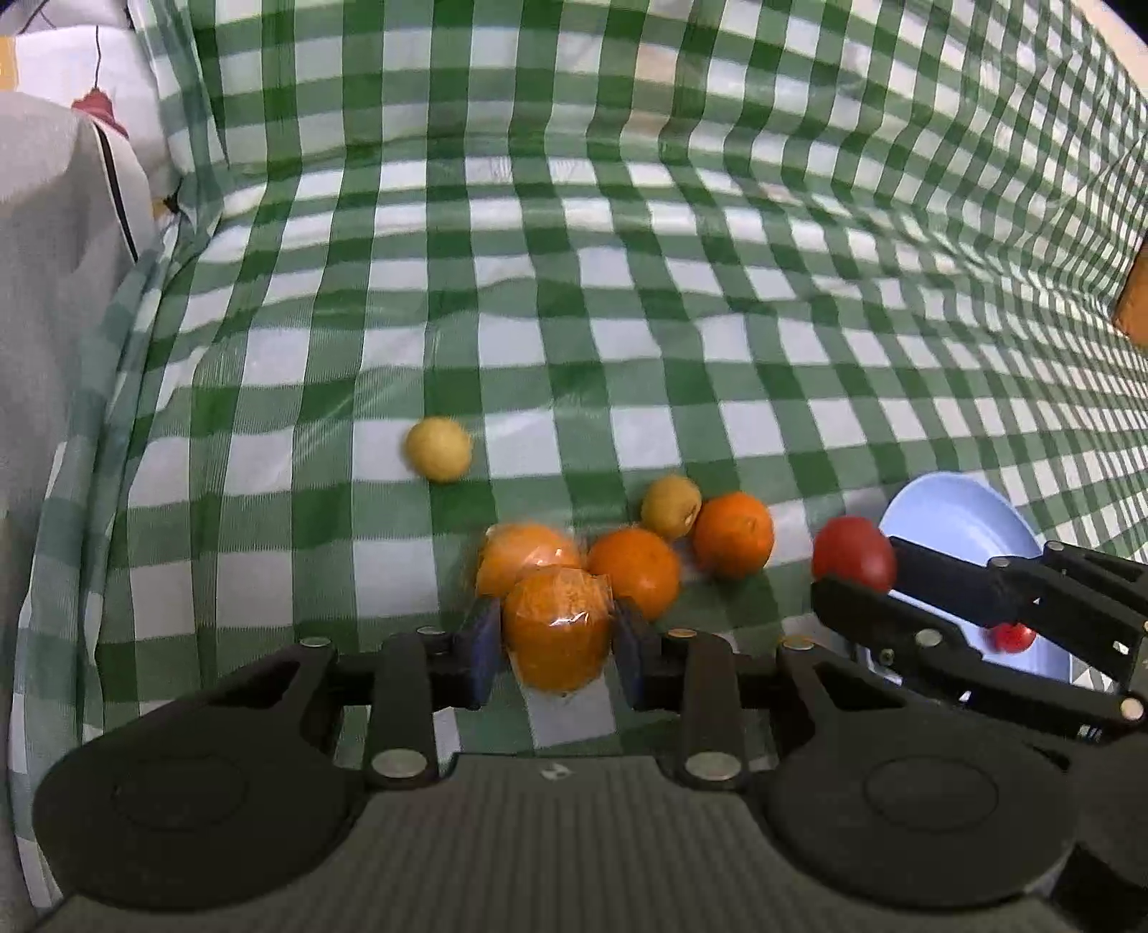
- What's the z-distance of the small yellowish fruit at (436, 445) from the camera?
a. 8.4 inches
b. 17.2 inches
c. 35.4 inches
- a.
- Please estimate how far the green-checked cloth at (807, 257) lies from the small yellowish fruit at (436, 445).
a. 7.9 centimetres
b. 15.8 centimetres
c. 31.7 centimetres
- c.
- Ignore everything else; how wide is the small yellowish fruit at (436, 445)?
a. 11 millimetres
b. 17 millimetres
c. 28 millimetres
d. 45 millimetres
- c.
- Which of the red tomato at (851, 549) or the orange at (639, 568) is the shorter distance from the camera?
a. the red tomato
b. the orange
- a.
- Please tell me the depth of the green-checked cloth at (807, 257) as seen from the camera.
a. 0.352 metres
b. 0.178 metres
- a.
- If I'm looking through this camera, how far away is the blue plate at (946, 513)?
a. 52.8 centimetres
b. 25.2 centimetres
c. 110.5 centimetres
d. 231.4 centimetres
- b.
